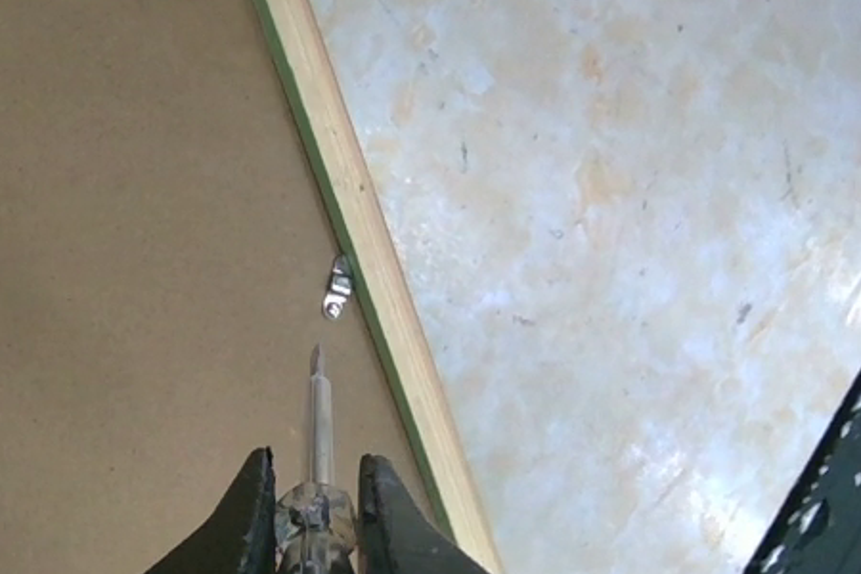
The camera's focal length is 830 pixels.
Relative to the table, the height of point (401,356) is 1.7 cm.
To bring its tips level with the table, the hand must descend 15.2 cm.
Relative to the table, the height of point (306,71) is 1.9 cm.
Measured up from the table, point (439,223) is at 0.0 cm.
